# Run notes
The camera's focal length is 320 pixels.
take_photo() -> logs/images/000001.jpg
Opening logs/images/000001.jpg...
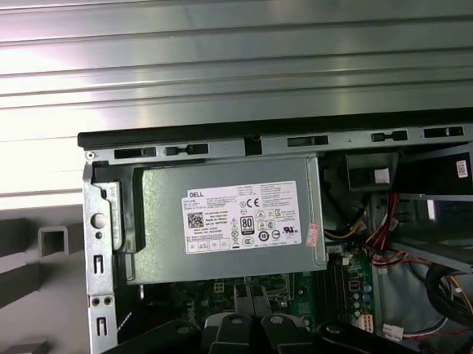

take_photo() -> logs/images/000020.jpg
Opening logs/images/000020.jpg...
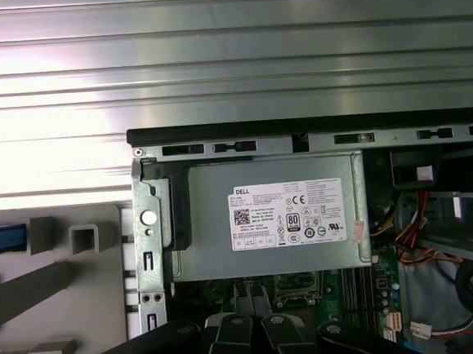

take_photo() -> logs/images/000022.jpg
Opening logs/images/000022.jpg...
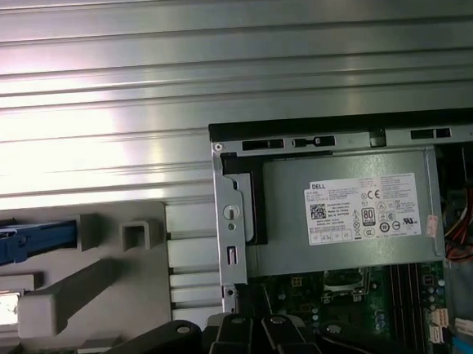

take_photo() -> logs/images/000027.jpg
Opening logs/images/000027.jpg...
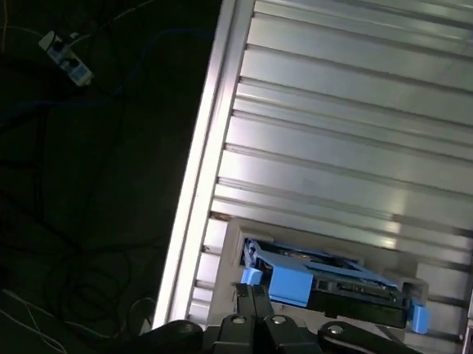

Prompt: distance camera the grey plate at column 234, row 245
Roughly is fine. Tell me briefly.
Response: 0.36 m or so.

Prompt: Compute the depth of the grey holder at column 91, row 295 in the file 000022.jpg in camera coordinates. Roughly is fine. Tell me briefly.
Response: Maybe 0.30 m.

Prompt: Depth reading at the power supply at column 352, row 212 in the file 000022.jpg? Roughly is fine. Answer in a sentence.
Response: The camera is 0.22 m from the power supply at column 352, row 212 in the file 000022.jpg.

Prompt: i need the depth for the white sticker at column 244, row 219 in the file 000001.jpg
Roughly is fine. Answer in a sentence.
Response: It's about 0.22 m away.

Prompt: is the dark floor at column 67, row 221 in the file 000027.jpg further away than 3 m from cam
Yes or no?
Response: no

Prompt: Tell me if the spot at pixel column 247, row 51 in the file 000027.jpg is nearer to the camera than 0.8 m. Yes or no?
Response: yes

